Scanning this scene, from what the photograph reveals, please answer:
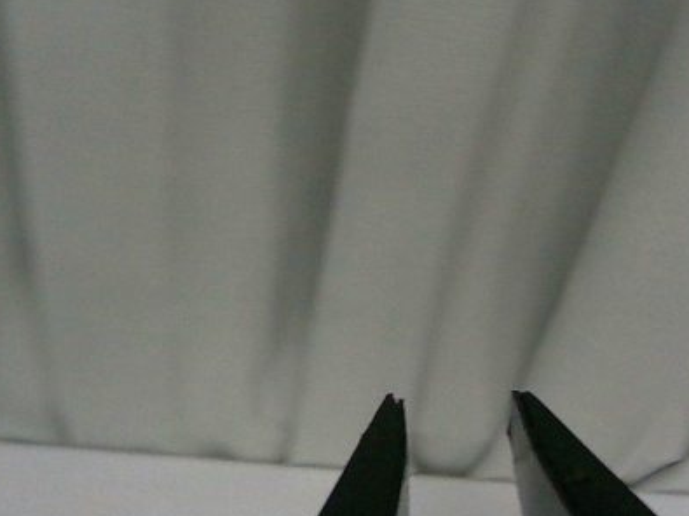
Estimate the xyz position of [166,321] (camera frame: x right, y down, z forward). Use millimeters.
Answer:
(-96, 34, 380)

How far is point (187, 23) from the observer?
10.71 inches

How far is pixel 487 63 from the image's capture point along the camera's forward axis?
0.272m

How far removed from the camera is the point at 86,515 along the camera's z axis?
0.425m

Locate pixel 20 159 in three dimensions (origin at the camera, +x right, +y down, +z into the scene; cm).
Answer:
(-14.3, -4.4, 31.2)

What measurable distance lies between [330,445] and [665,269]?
9.37 inches

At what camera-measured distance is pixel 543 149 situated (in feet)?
1.029

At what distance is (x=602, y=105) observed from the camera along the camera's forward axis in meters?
0.301

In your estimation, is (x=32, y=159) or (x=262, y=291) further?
(x=262, y=291)

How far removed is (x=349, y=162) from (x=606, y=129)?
118 mm

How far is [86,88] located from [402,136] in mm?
130

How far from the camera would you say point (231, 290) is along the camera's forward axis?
0.367m

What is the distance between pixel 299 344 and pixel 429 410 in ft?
0.339

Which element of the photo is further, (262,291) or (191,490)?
(191,490)

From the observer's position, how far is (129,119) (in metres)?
0.296

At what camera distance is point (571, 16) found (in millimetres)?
274

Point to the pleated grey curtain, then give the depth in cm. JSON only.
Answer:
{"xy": [163, 89], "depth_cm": 28.8}

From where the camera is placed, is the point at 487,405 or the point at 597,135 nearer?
the point at 597,135
